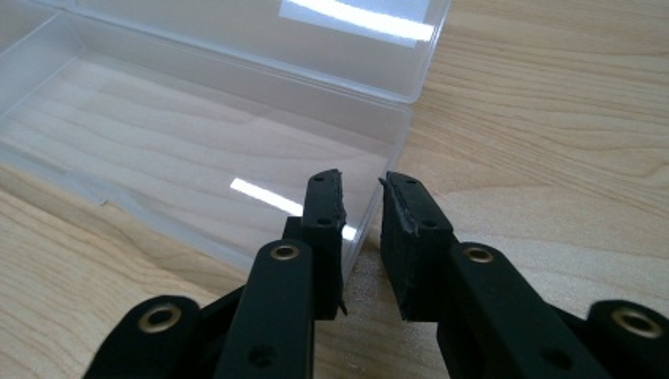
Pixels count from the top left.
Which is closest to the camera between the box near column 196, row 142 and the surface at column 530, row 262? the surface at column 530, row 262
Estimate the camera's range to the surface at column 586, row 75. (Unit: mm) approx. 153 mm
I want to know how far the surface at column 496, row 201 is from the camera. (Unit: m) approx. 0.12 m
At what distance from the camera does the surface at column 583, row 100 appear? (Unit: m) approx. 0.15 m
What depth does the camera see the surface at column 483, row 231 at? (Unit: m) approx. 0.12 m
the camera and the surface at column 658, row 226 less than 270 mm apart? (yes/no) yes
